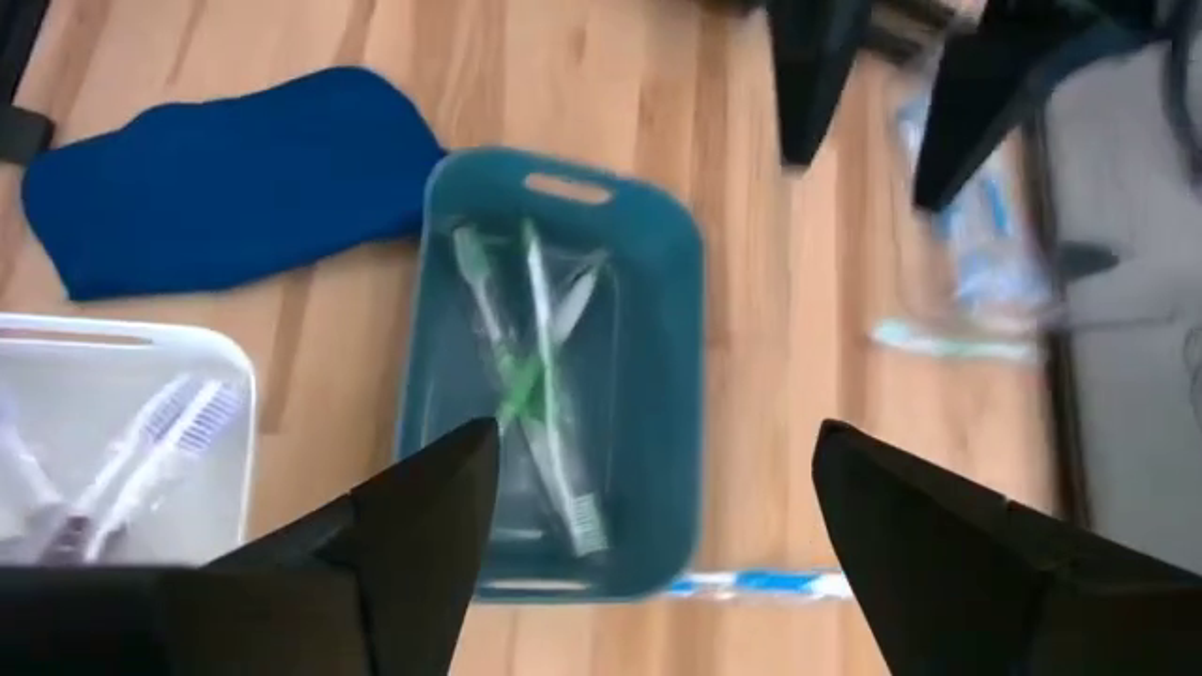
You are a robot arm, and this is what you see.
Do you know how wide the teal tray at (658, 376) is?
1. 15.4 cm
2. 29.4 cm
1
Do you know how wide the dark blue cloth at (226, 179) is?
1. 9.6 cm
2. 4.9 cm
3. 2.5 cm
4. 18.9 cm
1
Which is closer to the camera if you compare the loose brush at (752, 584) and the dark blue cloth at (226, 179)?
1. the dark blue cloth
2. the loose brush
1
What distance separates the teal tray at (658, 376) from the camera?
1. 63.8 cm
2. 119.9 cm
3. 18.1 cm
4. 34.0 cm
4
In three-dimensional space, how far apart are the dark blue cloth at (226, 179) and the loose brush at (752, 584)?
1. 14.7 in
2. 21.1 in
1
